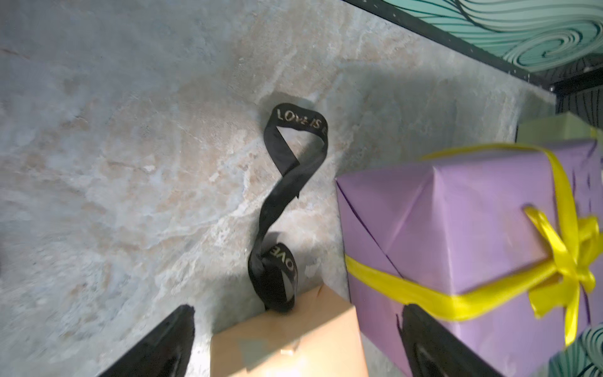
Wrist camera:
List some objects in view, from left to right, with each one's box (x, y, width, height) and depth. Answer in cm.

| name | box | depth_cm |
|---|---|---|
| orange box | [210, 285, 158, 92] | 18.3 |
| black ribbon | [248, 103, 80, 210] | 21.6 |
| purple gift box | [337, 139, 266, 238] | 14.0 |

